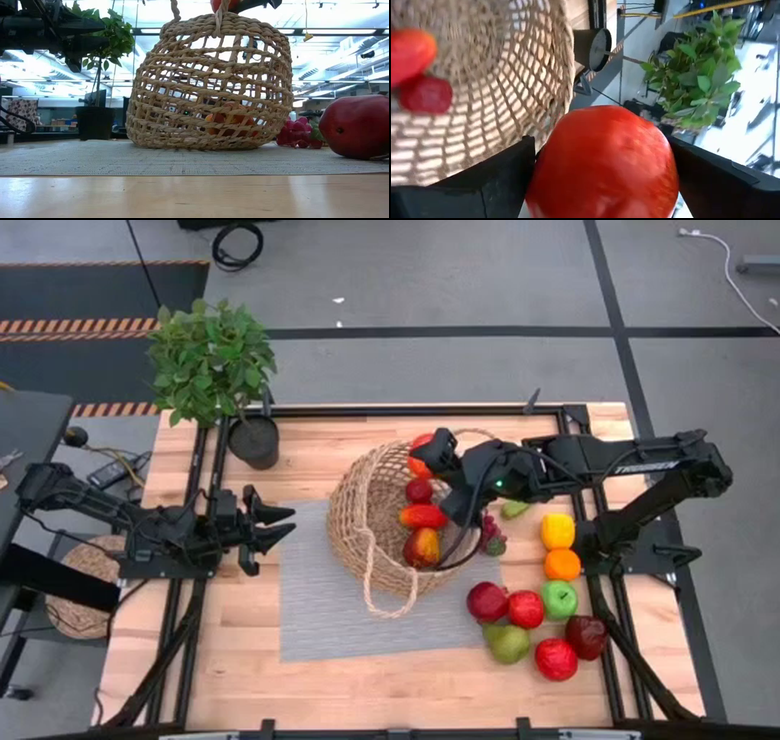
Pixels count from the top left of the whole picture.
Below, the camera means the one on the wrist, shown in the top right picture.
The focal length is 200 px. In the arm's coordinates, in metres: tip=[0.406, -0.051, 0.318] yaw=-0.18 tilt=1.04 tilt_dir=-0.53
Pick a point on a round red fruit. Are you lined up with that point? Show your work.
Round red fruit: at (604, 163)
Going straight down, the gripper lands at: (397, 52)
Gap right in the image ≈ -0.026 m, ignoring height (the point only appears right of the landing spot because of the viewpoint)
Gap up in the image ≈ 0.021 m, ignoring height (the point only appears below the landing spot because of the viewpoint)
Image right, in the arm's axes = (cos(yaw), sin(yaw)) = (cos(-0.18), sin(-0.18)) = (0.984, -0.179)
Image up, in the arm's axes = (-sin(yaw), cos(yaw)) = (0.179, 0.984)
Move = gap right × image right + gap up × image up = -0.026 × (0.984, -0.179) + 0.021 × (0.179, 0.984) = (-0.022, 0.025) m
Target = tip + move = (0.406, -0.051) + (-0.022, 0.025) = (0.384, -0.026) m
Distance to move = √((-0.022)² + 0.025²) = 0.033 m
Lined up (within 0.02 m)? 0.033 ≥ 0.02, so no
